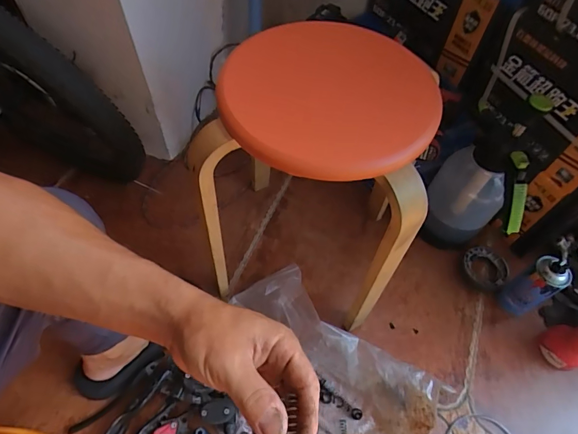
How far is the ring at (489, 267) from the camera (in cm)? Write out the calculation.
Opposite edges: (461, 268), (508, 268)
Real size ≈ 10.5 cm
Size in the image = 508 − 461 = 47 px
Focal length ≈ 390 px
Distance = focal length × real size / size in the image = 390 × 10.5 / 47 = 87.1 cm
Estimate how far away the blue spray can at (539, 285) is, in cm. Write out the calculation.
Opposite edges: (501, 307), (567, 264)
Real size ≈ 15.6 cm
Size in the image = √((567 − 501)² + (307 − 264)²) = 79 px
Distance = focal length × real size / size in the image = 390 × 15.6 / 79 = 77.0 cm
